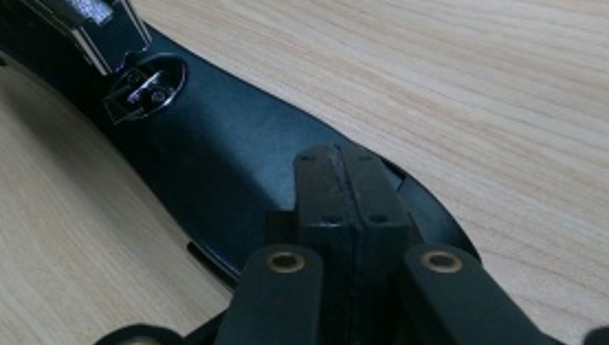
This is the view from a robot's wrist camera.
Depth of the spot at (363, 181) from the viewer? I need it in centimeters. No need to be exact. approx. 8 cm
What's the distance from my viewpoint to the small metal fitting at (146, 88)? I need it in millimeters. approx. 150 mm
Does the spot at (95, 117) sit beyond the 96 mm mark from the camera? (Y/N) Y
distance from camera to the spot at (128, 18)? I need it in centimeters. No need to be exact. approx. 14 cm
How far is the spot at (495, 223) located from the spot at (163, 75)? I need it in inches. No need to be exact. approx. 4 in
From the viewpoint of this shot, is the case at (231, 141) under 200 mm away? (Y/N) Y
